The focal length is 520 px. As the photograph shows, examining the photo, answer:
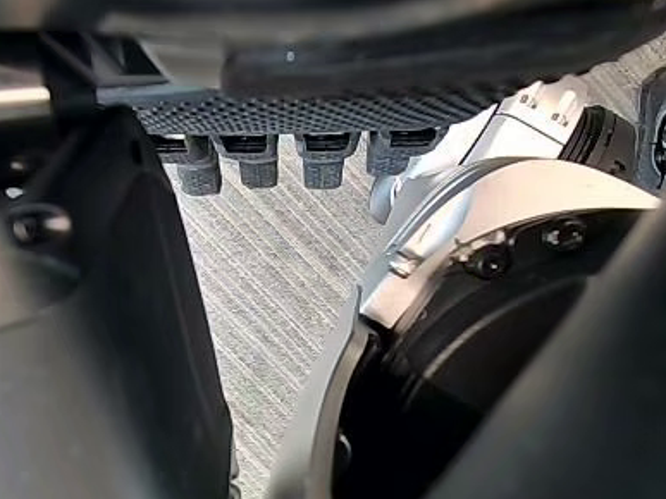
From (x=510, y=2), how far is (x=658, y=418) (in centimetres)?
4.4

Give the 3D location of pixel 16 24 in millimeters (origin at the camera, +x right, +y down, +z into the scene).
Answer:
(-31, -22, 50)

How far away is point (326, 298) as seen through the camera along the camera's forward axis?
0.701 meters

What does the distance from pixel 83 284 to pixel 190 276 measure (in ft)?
0.068

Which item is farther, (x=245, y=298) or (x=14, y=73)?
(x=245, y=298)

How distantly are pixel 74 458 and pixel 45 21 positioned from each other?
0.043 m

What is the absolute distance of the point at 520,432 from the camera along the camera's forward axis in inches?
2.58

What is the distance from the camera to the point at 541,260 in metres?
0.146

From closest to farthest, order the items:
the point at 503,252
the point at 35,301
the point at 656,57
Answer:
the point at 35,301, the point at 503,252, the point at 656,57

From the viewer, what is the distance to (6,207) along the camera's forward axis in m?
0.042

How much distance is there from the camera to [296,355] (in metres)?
0.736

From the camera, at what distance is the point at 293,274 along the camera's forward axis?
2.302 feet

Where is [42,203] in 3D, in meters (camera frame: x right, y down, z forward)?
(-0.026, -0.004, 0.044)

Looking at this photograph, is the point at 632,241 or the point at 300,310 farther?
the point at 300,310

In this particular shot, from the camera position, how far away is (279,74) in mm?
62

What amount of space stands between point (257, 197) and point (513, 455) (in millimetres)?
635

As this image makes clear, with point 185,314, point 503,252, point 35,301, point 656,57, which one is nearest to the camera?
point 35,301

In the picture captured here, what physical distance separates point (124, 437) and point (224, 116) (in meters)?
0.053

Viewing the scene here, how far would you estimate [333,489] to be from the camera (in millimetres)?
76

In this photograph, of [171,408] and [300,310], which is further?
[300,310]

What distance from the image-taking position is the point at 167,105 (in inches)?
3.03

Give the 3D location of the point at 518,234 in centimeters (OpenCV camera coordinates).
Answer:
(5.1, -0.4, 15.4)
